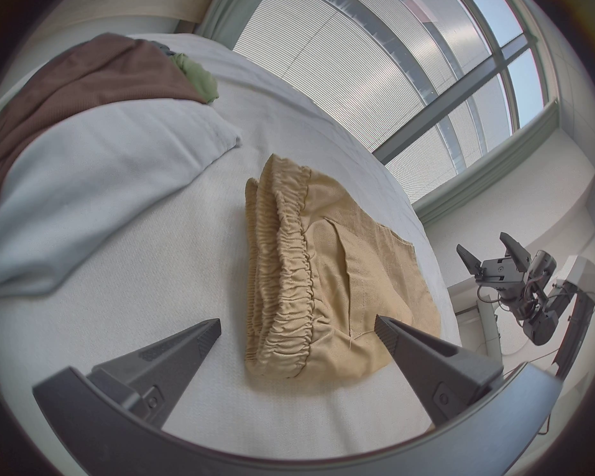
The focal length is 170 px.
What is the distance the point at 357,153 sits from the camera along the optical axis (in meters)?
0.667

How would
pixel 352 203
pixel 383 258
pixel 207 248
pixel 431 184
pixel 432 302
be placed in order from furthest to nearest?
pixel 431 184 > pixel 432 302 > pixel 383 258 > pixel 352 203 > pixel 207 248

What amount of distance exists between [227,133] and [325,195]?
13.3 cm

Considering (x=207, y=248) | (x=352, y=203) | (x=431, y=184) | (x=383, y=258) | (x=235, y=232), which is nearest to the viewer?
(x=207, y=248)

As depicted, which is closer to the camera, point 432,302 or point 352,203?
point 352,203

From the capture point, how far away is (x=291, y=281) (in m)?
0.090

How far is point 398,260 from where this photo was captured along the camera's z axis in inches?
11.71

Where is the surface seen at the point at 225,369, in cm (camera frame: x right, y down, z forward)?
(-4.6, 8.3, 8.2)

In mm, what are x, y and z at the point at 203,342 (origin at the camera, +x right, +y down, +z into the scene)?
(-48, 54, 70)

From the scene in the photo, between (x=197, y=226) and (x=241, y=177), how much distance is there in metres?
0.081

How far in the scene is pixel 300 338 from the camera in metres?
0.085

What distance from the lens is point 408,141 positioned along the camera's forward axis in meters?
1.052

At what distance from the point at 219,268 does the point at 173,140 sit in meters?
0.115

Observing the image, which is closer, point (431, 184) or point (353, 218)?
point (353, 218)

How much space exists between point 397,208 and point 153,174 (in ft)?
2.429

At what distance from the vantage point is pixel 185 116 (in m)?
0.115

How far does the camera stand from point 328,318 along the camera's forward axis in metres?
0.105

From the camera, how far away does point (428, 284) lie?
1.416 feet

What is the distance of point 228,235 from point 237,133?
0.461 feet

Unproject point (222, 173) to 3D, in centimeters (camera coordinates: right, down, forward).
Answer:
(-7.8, -6.8, 15.7)

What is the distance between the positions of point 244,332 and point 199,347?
0.135 feet

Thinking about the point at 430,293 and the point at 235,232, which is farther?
the point at 430,293

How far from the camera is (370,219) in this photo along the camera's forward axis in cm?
27.0
